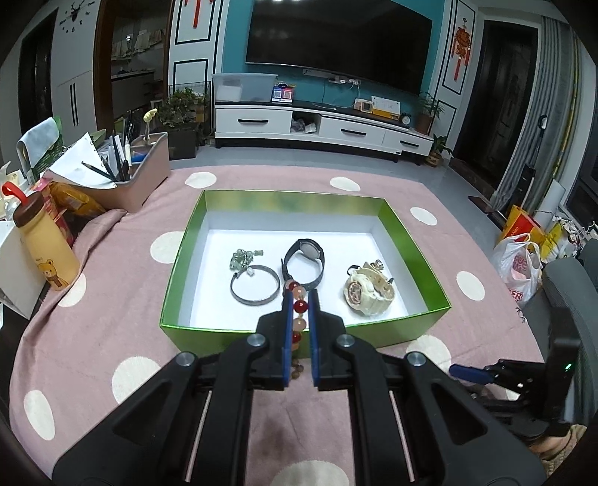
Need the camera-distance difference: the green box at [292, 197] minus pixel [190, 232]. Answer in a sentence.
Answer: Taking pixel [190, 232] as the reference, the green box at [292, 197] is farther away by 8 cm.
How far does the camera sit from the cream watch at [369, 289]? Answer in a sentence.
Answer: Seen from the camera, the cream watch at [369, 289] lies at a depth of 24 cm.
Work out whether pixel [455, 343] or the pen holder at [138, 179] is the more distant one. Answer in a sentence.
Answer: Of the pair pixel [455, 343] and the pen holder at [138, 179], the one farther out is the pen holder at [138, 179].
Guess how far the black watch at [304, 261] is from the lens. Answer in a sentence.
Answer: Seen from the camera, the black watch at [304, 261] lies at a depth of 32 cm.
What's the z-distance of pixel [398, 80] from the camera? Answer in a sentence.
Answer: The camera sees pixel [398, 80] at a depth of 167 cm.
